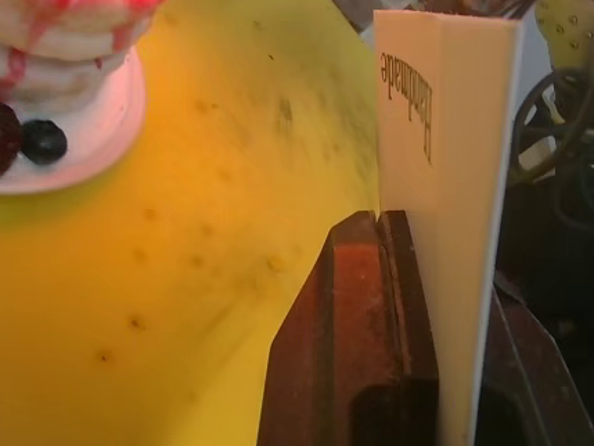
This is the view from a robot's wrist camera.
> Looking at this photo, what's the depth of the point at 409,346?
61 mm
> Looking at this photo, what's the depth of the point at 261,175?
259 mm
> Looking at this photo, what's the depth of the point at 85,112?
183 mm
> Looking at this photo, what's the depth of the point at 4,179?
154 mm
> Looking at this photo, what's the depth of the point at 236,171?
249 mm
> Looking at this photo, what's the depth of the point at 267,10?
340 mm
